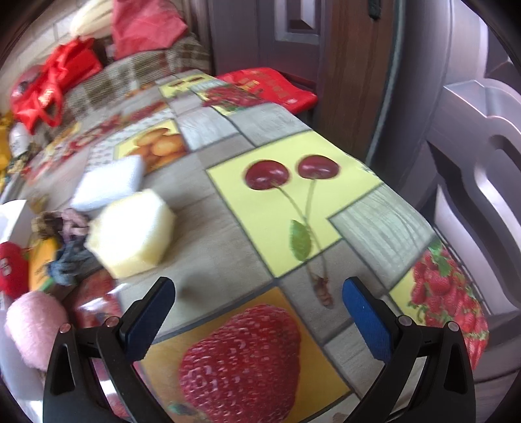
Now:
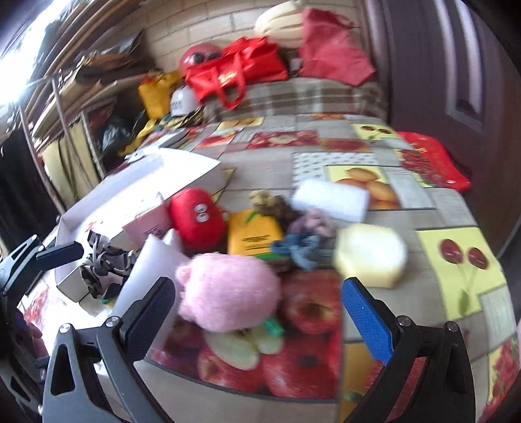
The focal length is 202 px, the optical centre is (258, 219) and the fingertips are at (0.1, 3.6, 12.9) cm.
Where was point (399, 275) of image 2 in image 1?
[160, 245]
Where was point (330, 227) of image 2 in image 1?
[81, 225]
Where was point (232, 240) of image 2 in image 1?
[31, 278]
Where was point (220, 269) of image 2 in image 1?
[14, 318]
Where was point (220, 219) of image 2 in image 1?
[23, 262]
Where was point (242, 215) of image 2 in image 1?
[35, 248]
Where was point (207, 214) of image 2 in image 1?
[9, 265]
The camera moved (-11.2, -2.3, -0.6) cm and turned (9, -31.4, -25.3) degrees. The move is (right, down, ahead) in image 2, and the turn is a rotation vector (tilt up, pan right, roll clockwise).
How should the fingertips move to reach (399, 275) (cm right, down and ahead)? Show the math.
Match in image 1: (160, 245)
Lens distortion: too large to triangulate
Depth by eye ≈ 12.6 cm
Right of the camera ≈ 11.1 cm
Down from the camera ≈ 4.4 cm
From the fingertips = (right, down, depth) − fingertips = (11.1, 4.4, 12.6) − (0.1, 3.6, 12.9) = (11.0, 0.8, -0.3) cm
Would the fingertips close on that exact spot? no
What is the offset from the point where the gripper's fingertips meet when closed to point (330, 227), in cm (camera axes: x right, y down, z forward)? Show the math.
Match in image 1: (81, 225)
Lens distortion: too large to triangulate
Depth by eye ≈ 16.6 cm
Right of the camera ≈ 6.2 cm
Down from the camera ≈ 0.7 cm
From the fingertips = (right, down, depth) − fingertips = (6.2, 0.7, 16.6) − (0.1, 3.6, 12.9) = (6.1, -2.9, 3.7) cm
Would the fingertips close on that exact spot? no
